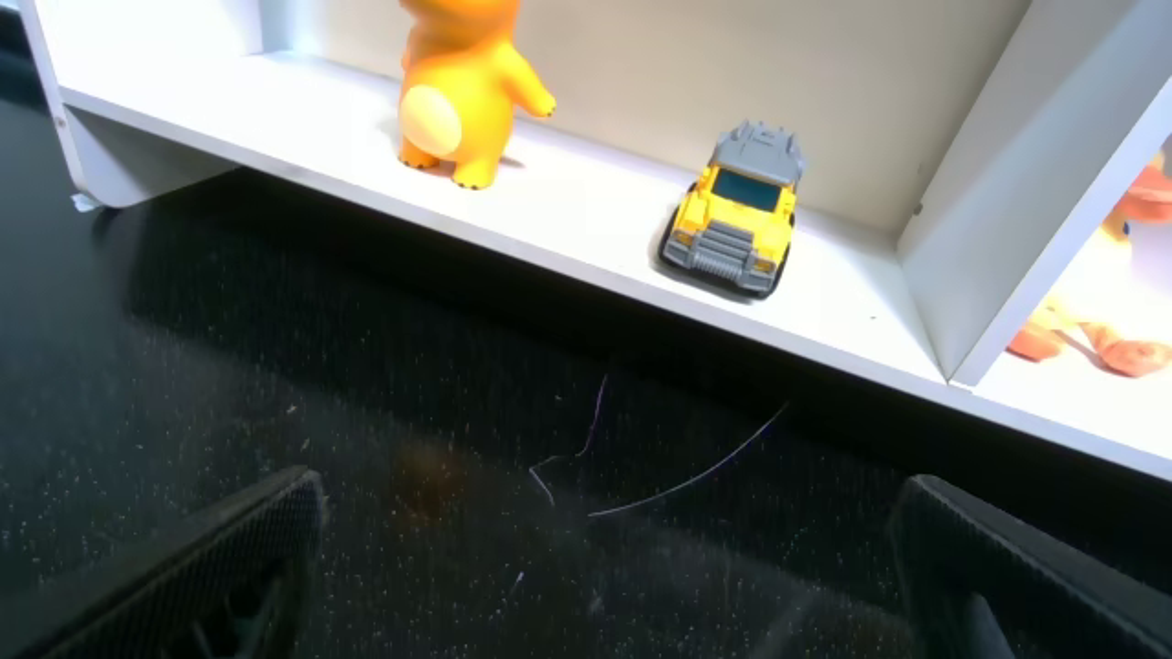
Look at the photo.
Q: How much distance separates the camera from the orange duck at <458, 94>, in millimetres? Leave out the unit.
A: 316
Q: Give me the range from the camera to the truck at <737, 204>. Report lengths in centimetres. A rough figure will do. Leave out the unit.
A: 30
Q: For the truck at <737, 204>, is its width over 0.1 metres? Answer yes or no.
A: no
